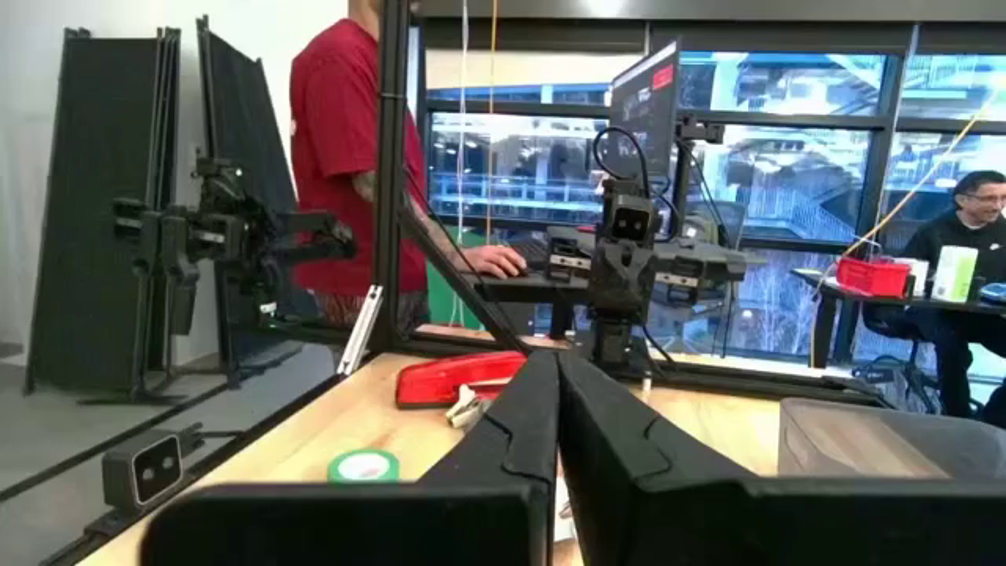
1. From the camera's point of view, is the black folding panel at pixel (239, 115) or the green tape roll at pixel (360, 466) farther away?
the black folding panel
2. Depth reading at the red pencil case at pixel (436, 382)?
24.8 in
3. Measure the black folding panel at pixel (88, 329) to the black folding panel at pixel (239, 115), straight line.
54.5 in
